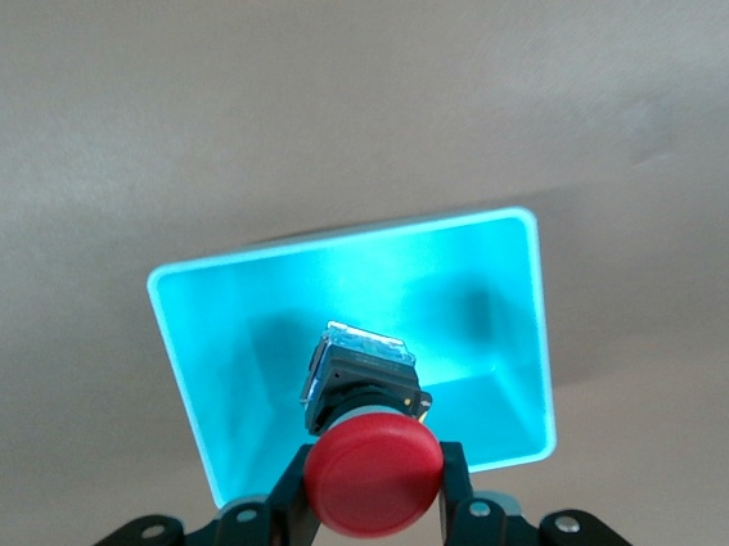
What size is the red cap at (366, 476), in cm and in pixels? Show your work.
True span ≈ 3.6 cm
Endpoints: (306, 486), (442, 464)
Span in pixels = √((442 − 306)² + (486 − 464)²) = 138 px
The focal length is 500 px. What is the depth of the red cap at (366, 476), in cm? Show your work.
Distance from the camera = focal length × true span ÷ span in pixels = 500 × 3.6 ÷ 138 = 13.0 cm
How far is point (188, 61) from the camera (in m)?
0.225
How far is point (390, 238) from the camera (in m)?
0.251
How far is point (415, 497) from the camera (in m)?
0.133
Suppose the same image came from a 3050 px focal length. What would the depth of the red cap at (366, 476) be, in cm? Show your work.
Distance from the camera = focal length × true span ÷ span in pixels = 3050 × 3.6 ÷ 138 = 79.6 cm
